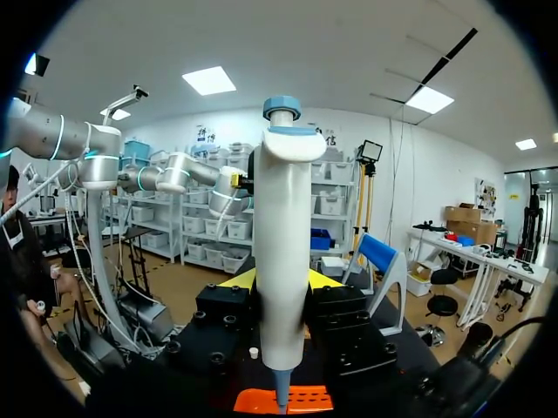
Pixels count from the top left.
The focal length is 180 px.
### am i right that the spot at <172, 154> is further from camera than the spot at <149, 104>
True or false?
false

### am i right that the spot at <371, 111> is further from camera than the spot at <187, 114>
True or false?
false

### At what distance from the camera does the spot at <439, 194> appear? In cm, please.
approximately 245 centimeters

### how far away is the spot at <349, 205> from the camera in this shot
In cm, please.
approximately 247 centimeters

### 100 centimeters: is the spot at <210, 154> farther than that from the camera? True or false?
true

